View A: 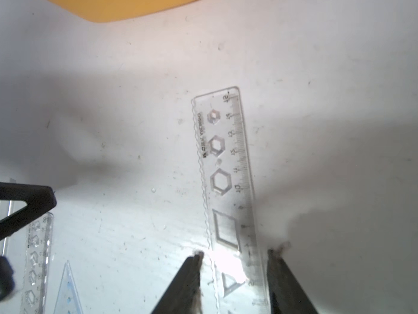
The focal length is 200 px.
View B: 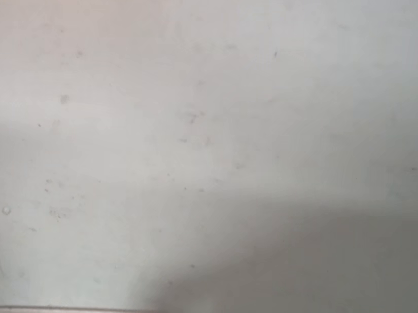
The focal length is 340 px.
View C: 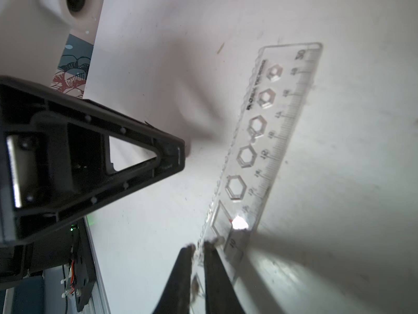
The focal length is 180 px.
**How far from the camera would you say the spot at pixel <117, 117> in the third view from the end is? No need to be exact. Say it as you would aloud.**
Six inches

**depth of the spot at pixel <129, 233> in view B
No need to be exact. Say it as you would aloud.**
Five inches

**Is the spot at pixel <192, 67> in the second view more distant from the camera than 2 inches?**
Yes

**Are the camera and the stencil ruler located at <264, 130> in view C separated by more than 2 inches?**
Yes

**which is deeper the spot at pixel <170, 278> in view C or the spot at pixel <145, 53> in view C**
The spot at pixel <145, 53> in view C

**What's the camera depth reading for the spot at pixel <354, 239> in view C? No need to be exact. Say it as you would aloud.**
Three inches

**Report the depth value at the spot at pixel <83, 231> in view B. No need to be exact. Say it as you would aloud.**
Five inches

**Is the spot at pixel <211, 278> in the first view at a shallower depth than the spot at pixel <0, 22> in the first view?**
Yes

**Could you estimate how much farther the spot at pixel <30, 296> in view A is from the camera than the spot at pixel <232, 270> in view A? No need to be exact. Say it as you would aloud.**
Three inches

